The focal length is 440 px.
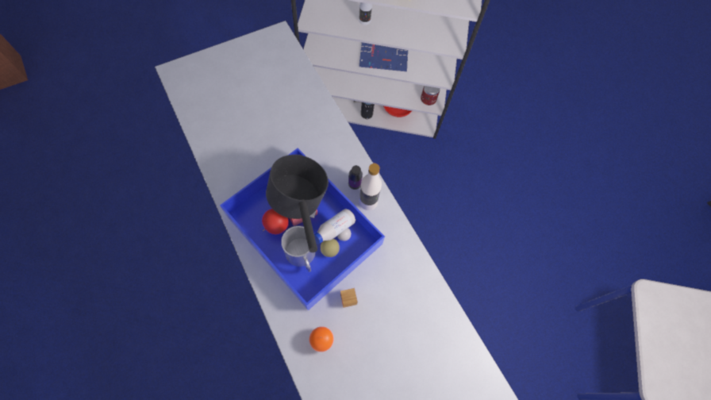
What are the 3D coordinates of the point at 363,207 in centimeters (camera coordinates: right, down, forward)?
(2.4, 2.4, 139.9)

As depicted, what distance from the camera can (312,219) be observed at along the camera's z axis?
4.536 feet

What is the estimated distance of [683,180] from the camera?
2350mm

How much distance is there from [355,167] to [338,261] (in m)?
0.290

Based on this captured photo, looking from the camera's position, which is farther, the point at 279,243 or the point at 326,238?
the point at 279,243

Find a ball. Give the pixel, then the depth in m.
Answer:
(329,248), 1.290 m

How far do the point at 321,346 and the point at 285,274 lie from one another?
24.5 cm

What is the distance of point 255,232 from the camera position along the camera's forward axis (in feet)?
4.455

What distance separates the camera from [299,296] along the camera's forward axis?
121.2 cm

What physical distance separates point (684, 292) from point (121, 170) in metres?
2.526

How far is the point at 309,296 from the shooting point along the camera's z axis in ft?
4.215

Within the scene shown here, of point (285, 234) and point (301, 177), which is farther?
point (301, 177)

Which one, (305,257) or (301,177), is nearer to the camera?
(305,257)

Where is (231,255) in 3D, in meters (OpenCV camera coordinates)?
(-0.586, 0.264, 2.079)

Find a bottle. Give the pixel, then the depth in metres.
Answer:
[335,226], 1.252 metres

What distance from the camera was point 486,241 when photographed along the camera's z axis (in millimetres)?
2162

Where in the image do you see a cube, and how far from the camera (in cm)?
(348, 298), 124.9 cm

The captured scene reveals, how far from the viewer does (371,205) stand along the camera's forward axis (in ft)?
4.512

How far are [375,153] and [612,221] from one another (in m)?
1.250

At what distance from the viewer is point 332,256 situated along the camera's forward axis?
51.50 inches

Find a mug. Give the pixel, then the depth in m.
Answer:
(297, 248), 1.339 m
